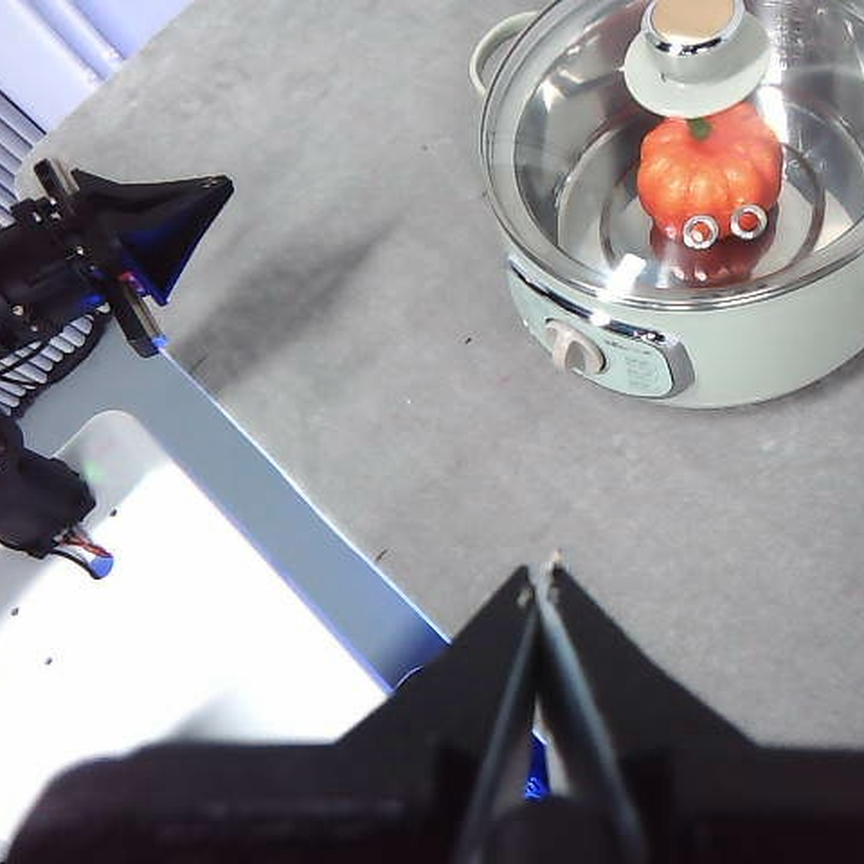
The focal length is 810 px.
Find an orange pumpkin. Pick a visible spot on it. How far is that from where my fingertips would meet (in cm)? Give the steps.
Where the fingertips would meet: at (539, 586), depth ≈ 13.4 cm
Orange pumpkin: at (711, 166), depth ≈ 43.7 cm
Ahead = object depth - fingertip depth = 43.7 - 13.4 = 30.3 cm
Right of the fingertips ≈ 9.2 cm
Down from the fingertips ≈ -16.7 cm
Distance = sqrt(ahead^2 + right^2 + down^2) = sqrt(30.3^2 + 9.2^2 + (-16.7)^2) = 35.8 cm
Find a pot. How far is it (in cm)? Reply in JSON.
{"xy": [738, 323], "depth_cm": 38.9}
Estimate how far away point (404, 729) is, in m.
0.080
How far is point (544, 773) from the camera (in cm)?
35.7
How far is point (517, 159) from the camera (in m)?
0.465
